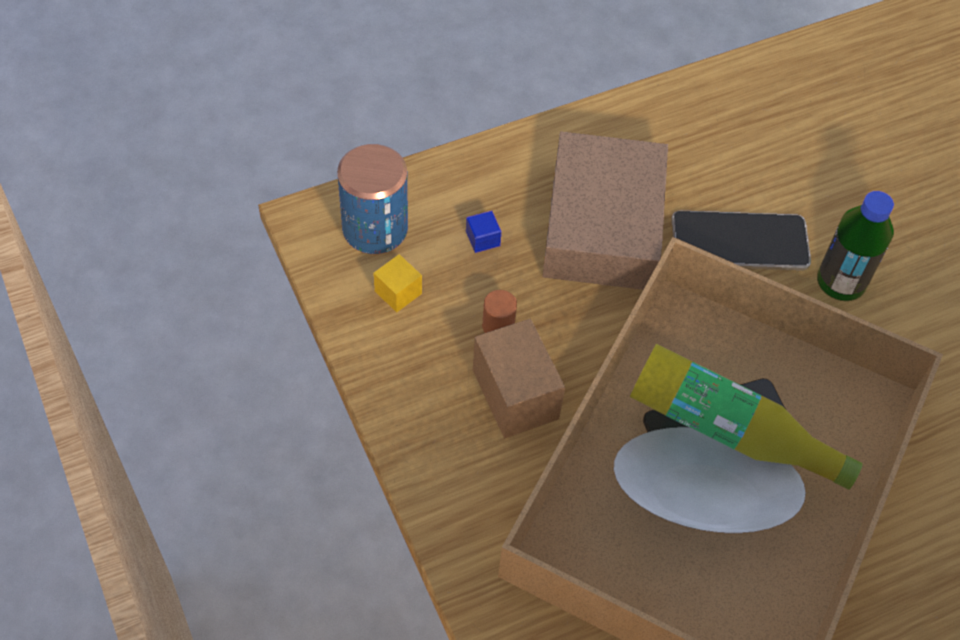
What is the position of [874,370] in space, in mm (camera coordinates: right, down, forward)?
(421, 54, 1434)

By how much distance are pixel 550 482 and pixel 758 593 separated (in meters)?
0.227

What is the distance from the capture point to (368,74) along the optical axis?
285.8 cm

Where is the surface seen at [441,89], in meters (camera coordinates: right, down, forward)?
(-0.081, -0.488, 2.844)

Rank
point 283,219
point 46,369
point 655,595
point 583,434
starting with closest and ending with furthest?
point 46,369 < point 655,595 < point 583,434 < point 283,219

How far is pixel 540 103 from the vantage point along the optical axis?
283.3cm

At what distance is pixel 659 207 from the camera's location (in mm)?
1472

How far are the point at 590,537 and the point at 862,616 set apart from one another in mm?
271

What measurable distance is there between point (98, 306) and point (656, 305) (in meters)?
1.396

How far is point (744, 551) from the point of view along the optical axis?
132.3 centimetres

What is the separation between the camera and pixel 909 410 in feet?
4.550

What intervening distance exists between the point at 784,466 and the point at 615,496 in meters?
0.170

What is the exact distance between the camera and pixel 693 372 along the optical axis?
132.2 centimetres

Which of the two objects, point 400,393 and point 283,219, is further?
point 283,219

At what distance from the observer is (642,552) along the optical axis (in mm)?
1319

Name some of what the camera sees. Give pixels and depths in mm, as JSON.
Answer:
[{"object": "phone", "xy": [747, 237], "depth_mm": 1518}, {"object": "plate", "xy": [706, 482], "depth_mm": 1328}]

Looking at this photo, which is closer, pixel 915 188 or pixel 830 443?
pixel 830 443

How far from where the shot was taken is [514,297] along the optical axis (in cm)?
141.9
